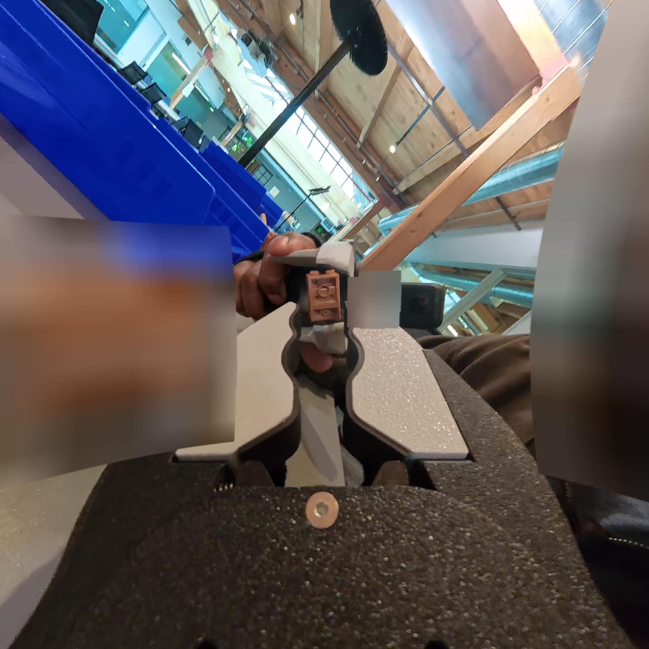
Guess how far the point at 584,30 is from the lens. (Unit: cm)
131.5cm.
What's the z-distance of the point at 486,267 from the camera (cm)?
345.5cm.
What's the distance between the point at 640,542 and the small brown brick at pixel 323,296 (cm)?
27.7cm.
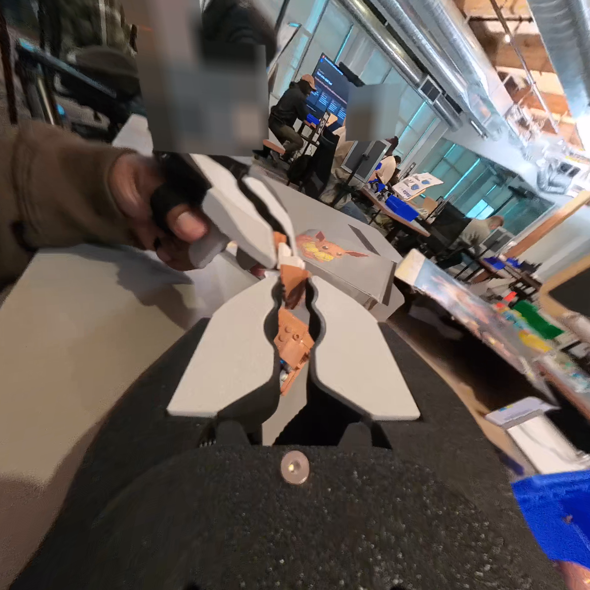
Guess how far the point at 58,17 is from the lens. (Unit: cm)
125.8cm.
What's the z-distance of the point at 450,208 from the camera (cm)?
354.5cm.
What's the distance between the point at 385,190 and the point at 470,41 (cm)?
358.7cm.
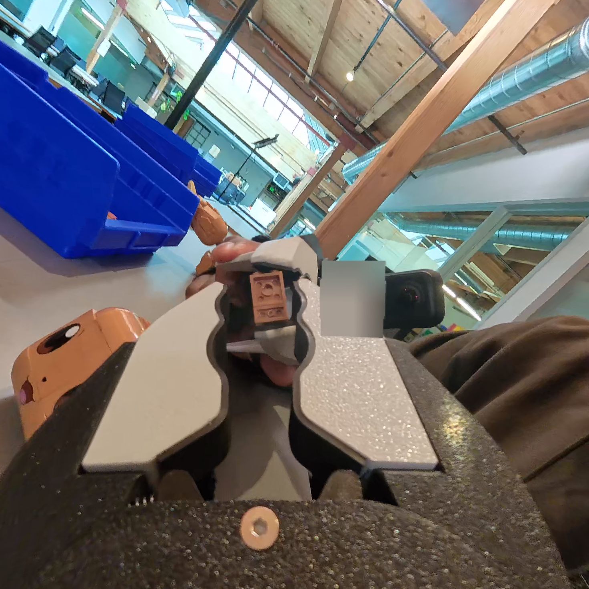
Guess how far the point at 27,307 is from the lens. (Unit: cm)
19.7cm.
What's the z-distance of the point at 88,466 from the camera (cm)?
5.7cm.
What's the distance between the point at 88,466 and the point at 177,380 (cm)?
2.6cm.
